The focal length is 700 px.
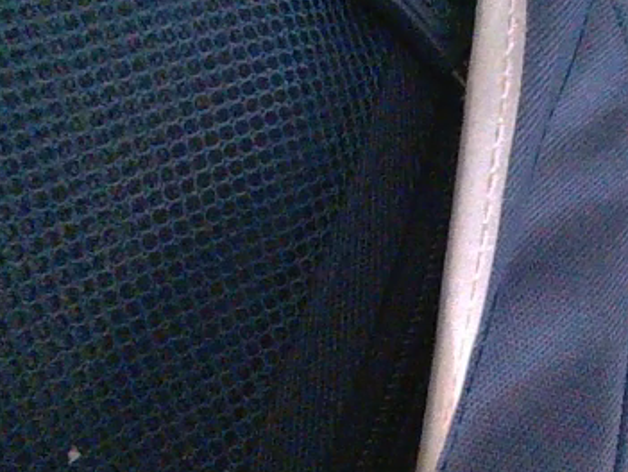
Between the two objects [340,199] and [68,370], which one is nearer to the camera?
[68,370]

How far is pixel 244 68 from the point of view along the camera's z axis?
90 millimetres

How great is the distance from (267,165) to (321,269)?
16mm

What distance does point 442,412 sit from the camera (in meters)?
0.077

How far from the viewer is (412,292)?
0.323 ft

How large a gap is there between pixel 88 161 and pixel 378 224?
0.039m

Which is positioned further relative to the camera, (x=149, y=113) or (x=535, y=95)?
(x=535, y=95)

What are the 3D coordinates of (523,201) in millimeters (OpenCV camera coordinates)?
(33, -5, 106)

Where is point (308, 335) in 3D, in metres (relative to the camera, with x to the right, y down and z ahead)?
(-0.001, 0.013, 0.093)

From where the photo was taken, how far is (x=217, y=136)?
8.7cm

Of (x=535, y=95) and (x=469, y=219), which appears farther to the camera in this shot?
(x=535, y=95)

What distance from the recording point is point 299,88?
94 mm

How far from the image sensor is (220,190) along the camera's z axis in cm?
8.7

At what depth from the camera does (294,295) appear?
0.302 feet

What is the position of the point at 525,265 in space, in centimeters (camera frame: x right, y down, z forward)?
(3.3, 0.5, 10.6)

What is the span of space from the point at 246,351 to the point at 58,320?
0.022 meters

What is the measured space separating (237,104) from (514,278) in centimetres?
4.9

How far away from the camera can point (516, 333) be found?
0.104m

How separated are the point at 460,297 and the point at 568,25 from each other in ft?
0.188

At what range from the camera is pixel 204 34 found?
0.286 feet

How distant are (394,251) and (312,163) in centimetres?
1.7
